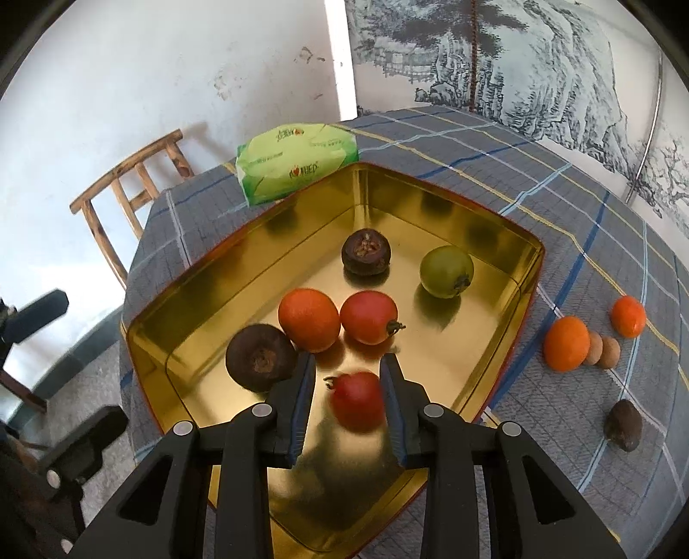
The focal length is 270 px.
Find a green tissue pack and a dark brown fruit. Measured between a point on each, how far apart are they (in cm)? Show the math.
Green tissue pack: pixel (285, 158), depth ≈ 24.7 cm
Dark brown fruit: pixel (367, 253), depth ≈ 18.8 cm
Gap in the image plane ≈ 13.6 cm
Depth gap = 24.7 − 18.8 = 5.9 cm
Distance = √(gap in the image plane² + depth gap²) = √(13.6² + 5.9²) = 14.8 cm
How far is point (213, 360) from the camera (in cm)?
16.4
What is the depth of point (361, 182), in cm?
22.8
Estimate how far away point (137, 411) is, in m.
0.14
